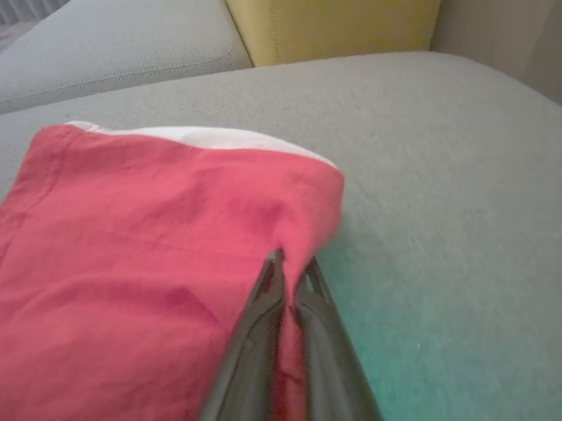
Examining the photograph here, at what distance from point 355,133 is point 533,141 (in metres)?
0.144

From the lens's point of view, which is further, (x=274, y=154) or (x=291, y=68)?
(x=291, y=68)

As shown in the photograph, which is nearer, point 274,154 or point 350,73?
point 274,154

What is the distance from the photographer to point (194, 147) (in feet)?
0.490

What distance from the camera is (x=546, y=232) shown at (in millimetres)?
164

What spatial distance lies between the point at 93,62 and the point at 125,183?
0.506 meters

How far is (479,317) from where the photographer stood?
13.3 cm

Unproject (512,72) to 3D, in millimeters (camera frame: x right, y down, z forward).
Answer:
(326, -196, 403)

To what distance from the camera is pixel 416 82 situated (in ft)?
1.024

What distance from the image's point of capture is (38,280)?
10.6 cm

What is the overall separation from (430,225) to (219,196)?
12.6cm

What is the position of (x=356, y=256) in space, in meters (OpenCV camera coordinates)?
(0.042, 0.026, 0.159)

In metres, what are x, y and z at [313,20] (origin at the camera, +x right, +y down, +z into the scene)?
(0.049, -0.287, 0.453)

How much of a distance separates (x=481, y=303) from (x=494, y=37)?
18.02 inches

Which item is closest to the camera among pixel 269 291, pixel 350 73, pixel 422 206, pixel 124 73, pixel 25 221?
pixel 269 291

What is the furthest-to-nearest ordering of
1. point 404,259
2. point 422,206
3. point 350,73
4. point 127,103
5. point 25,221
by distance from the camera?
point 350,73
point 127,103
point 422,206
point 404,259
point 25,221

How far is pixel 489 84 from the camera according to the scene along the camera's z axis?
0.304 metres

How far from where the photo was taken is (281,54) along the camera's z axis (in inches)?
19.44

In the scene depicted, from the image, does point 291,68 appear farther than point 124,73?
No

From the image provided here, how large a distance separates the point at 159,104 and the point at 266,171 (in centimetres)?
21.5

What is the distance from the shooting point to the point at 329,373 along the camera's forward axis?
5.7cm

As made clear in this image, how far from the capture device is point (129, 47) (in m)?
0.527

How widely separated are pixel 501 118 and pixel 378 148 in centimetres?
12.8
